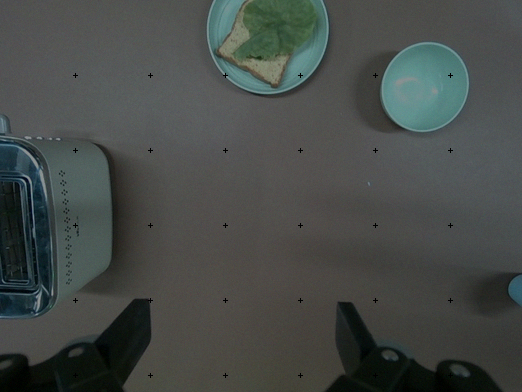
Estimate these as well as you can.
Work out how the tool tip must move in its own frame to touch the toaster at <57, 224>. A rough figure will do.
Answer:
27 cm to the left, 1 cm up and 26 cm forward
